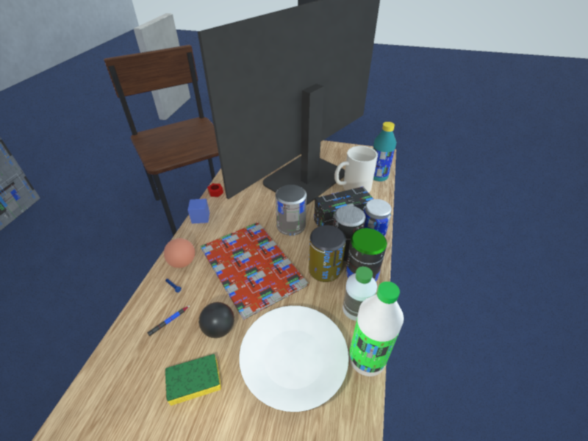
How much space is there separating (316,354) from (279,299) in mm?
140

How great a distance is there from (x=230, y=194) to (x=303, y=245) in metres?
0.213

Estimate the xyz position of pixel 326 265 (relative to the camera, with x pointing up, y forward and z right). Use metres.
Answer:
(-0.094, 0.712, 0.068)

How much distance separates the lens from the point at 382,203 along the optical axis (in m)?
0.769

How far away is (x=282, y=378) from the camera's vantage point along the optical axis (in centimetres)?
60.1

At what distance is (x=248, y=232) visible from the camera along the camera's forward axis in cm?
85.6

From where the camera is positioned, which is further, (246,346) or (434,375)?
(434,375)

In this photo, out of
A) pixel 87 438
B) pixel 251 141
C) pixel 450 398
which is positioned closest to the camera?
pixel 87 438

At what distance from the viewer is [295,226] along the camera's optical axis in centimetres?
83.6

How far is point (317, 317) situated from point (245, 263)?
0.703ft

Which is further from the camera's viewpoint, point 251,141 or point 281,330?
point 251,141

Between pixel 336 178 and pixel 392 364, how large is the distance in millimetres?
888

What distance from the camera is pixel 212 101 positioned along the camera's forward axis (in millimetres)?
647

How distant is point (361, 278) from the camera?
0.618 m

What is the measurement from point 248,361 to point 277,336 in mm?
74

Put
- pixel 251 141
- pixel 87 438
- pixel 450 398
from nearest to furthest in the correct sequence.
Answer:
pixel 87 438, pixel 251 141, pixel 450 398

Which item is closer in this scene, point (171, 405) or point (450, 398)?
point (171, 405)

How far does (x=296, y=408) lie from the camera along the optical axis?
548 mm

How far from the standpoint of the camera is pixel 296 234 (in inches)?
33.69

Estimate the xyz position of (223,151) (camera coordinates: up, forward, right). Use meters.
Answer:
(0.145, 0.725, -0.150)

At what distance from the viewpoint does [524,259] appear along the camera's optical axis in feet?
5.975

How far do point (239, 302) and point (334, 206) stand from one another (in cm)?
31.5

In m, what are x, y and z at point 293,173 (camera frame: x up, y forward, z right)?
(0.141, 1.038, -0.001)
